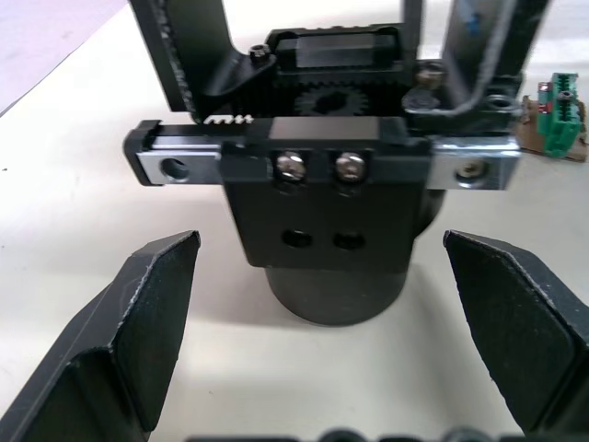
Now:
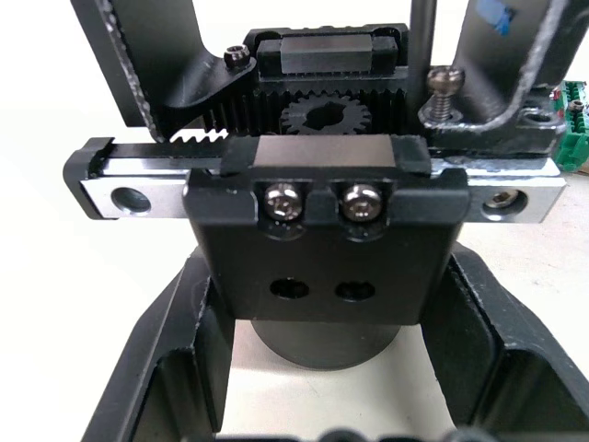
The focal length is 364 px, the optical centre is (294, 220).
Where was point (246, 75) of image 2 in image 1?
[267, 69]
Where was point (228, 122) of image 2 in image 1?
[252, 108]
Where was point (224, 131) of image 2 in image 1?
[248, 116]
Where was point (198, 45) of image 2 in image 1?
[228, 45]
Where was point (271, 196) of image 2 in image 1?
[280, 161]
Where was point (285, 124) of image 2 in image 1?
[297, 109]
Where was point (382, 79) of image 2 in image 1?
[381, 72]
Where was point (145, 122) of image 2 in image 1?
[187, 107]
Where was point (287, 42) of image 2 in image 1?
[302, 41]
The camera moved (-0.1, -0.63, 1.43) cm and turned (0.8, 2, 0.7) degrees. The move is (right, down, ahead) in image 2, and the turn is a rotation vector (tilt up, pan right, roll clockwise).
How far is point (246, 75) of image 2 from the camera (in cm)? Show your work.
Match in image 1: (267, 69)
Lens distortion: small
With the camera's turn undone = (267, 69) rotated by (-0.8, -2, -0.7) degrees = (253, 75)
Shift in x = 253 - 246 = 7 px, too small to triangulate
Depth by eye: about 6.8 cm
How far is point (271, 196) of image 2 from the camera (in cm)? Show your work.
Match in image 1: (280, 161)
Lens distortion: small
With the camera's turn undone = (280, 161) rotated by (-0.8, -2, -0.7) degrees = (267, 166)
Shift in y = 166 - 196 = -30 px
Pixels from centre = 166 - 220 = -54 px
Depth = (focal length * move down - pixels from centre * move ahead) / shift = (364 * (-0.63) - (-54) * 1.43) / (-30) = (-229.32 - (-77.22)) / (-30) = -152.1 / (-30) = 5.1 cm
